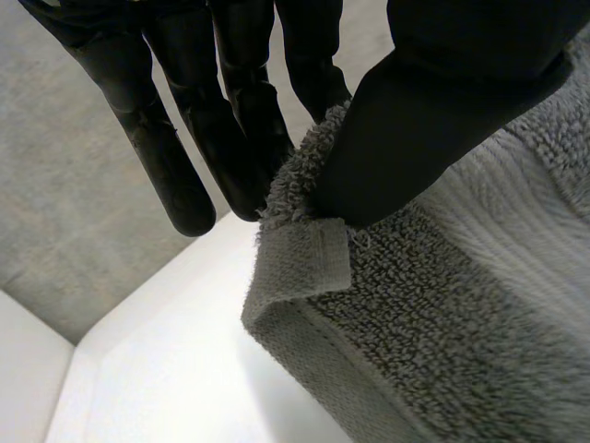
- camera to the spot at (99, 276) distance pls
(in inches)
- About 23.5 inches
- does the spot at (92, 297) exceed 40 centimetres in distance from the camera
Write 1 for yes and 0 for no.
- 1
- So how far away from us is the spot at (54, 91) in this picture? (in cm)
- About 52.3 centimetres
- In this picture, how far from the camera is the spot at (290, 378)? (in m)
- About 0.242 metres
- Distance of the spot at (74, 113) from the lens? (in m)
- About 0.538 metres
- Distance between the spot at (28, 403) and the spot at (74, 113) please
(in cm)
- About 39.5 centimetres
